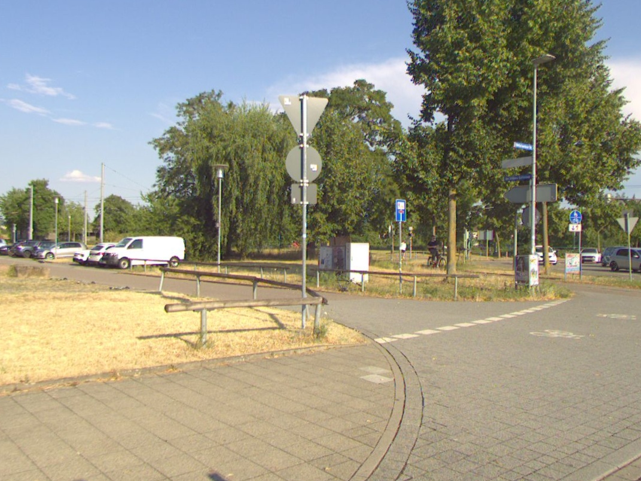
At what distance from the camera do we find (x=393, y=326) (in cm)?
1040

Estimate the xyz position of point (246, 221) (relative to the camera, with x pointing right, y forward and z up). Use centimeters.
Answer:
(-507, 3991, 123)

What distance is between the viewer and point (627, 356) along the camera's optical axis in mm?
8156

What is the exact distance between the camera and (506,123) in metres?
21.4

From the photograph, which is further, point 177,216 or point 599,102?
point 177,216

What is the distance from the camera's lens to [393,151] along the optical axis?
71.9 ft

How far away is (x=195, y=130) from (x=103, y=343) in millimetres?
33809

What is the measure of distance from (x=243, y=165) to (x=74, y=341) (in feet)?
103

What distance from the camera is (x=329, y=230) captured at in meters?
37.5

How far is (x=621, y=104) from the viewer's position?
3062cm

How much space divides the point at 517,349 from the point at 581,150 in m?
20.8

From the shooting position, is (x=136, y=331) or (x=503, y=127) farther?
(x=503, y=127)

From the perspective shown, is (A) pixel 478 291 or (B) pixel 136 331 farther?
(A) pixel 478 291

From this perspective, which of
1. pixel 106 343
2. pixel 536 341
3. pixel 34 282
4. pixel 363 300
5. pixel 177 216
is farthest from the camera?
pixel 177 216

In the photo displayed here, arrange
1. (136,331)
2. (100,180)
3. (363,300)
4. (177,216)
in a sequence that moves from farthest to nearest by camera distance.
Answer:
(100,180) → (177,216) → (363,300) → (136,331)

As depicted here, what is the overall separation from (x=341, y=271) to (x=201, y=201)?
22.6 m

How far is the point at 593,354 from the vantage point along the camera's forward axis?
832 cm

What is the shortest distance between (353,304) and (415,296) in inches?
150

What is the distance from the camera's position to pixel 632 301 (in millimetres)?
16527

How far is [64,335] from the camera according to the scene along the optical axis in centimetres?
777

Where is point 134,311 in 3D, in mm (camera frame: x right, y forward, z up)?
(-3480, 10900, -1279)

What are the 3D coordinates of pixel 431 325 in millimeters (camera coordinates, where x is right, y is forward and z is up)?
(1955, 10630, -1459)

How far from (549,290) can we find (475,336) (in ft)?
30.5
